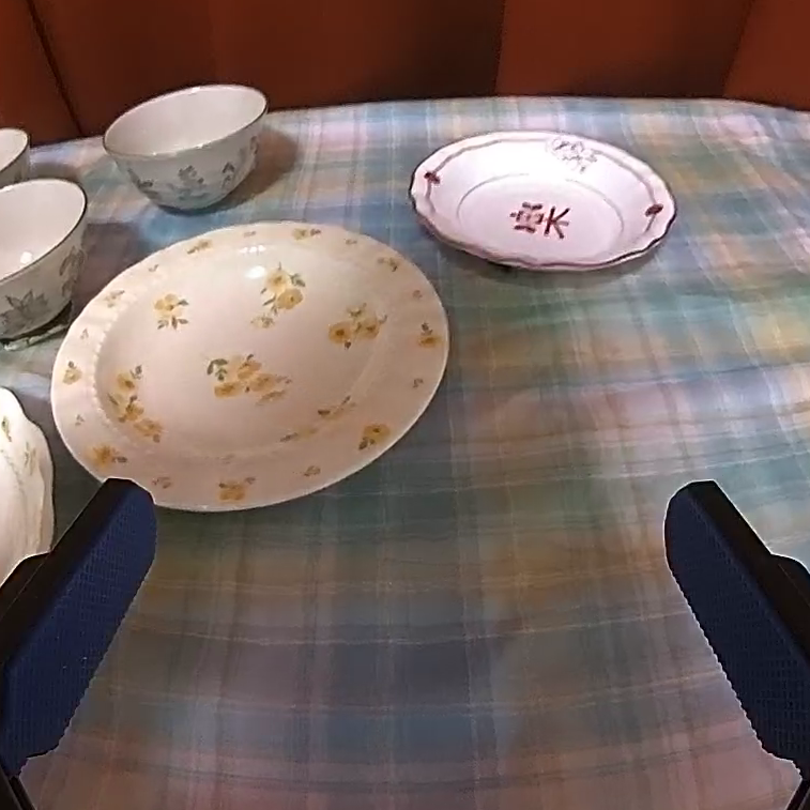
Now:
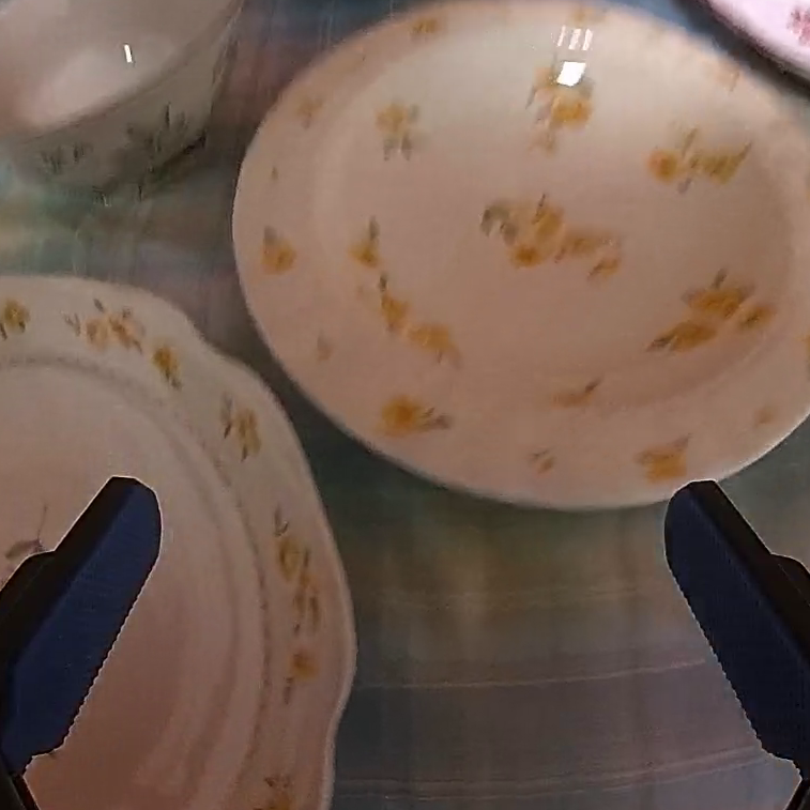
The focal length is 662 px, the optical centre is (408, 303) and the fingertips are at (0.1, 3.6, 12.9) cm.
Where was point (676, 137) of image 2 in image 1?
[350, 314]
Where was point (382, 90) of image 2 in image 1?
[163, 286]
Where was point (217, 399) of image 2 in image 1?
[24, 446]
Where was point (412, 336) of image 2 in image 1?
[136, 424]
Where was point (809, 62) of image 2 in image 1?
[510, 248]
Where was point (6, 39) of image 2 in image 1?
out of view
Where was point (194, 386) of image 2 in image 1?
[16, 439]
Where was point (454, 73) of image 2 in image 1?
[213, 276]
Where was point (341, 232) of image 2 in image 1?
[115, 369]
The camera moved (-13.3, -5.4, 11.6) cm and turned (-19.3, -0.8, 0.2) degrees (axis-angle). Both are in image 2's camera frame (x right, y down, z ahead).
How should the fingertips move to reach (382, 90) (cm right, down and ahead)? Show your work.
In image 1: (163, 286)
Lens distortion: too large to triangulate
Estimated depth ≈ 24.2 cm
Right of the camera ≈ -1.0 cm
Down from the camera ≈ -8.1 cm
Offset = (right, down, depth) - fingertips = (-1.0, -8.1, 24.2) - (0.1, 3.6, 12.9) = (-1.1, -11.7, 11.3) cm
Would closing now pinch that exact spot? no
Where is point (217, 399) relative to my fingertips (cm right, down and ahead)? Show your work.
In image 1: (24, 446)
Lens distortion: too large to triangulate
Estimated depth ≈ 17.7 cm
Right of the camera ≈ -5.3 cm
Down from the camera ≈ 2.7 cm
Offset = (right, down, depth) - fingertips = (-5.3, 2.7, 17.7) - (0.1, 3.6, 12.9) = (-5.4, -0.9, 4.8) cm
Would closing now pinch that exact spot? no
